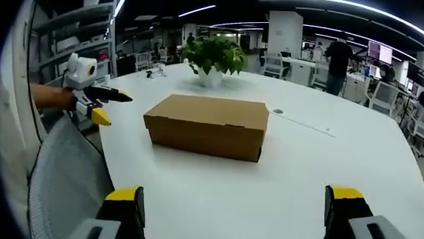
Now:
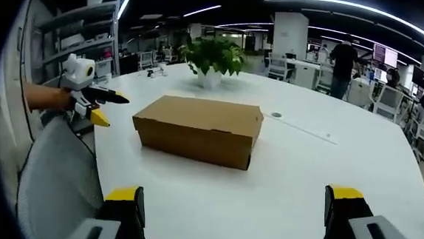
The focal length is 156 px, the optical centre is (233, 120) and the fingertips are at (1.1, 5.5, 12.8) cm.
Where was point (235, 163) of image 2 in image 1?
[247, 156]
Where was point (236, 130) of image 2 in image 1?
[248, 125]
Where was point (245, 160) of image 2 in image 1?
[256, 153]
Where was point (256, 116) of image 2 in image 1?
[264, 112]
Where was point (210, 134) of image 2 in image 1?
[222, 129]
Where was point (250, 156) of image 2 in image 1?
[260, 149]
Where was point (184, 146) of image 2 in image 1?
[196, 141]
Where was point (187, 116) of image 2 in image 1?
[199, 113]
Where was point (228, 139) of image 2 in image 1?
[240, 133]
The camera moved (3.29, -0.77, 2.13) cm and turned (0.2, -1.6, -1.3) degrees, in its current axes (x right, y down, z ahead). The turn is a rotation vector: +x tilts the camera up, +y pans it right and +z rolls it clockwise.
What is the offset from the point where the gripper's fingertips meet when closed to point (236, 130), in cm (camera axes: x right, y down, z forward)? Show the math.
In image 1: (248, 125)
Lens distortion: small
Without the rotation = (248, 125) rotated by (-0.2, 1.6, 1.3) degrees = (252, 126)
Disparity in x = 252 - 236 = 16 px
Pixels from centre = 252 - 233 = 19 px
Depth = (focal length * move right - pixels from centre * move ahead) / disparity = (156 * 3.29 - 19 * 2.13) / 16 = (513.24 - 40.47) / 16 = 472.77 / 16 = 29.5 cm
Right of the camera = (x - centre x) * depth / focal length = (236 - 233) * 29.5 / 156 = 0.6 cm
Down from the camera = (y - centre y) * depth / focal length = (130 - 120) * 29.5 / 156 = 1.9 cm
From the fingertips = (right, down, depth) - fingertips = (0.6, 1.9, 29.5) - (1.1, 5.5, 12.8) = (-0.5, -3.6, 16.7) cm
If I closed now, would that point be between the fingertips? no
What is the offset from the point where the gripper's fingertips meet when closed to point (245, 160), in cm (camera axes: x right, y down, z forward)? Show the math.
In image 1: (256, 153)
Lens distortion: small
Without the rotation = (256, 153) rotated by (-0.2, 1.6, 1.3) degrees = (260, 154)
Disparity in x = 260 - 245 = 15 px
Pixels from centre = 260 - 233 = 27 px
Depth = (focal length * move right - pixels from centre * move ahead) / disparity = (156 * 3.29 - 27 * 2.13) / 15 = (513.24 - 57.51) / 15 = 455.73 / 15 = 30.4 cm
Right of the camera ≈ 2.3 cm
Down from the camera ≈ 8.1 cm
From the fingertips = (right, down, depth) - fingertips = (2.3, 8.1, 30.4) - (1.1, 5.5, 12.8) = (1.2, 2.6, 17.6) cm
If I closed now, would that point be between the fingertips? no
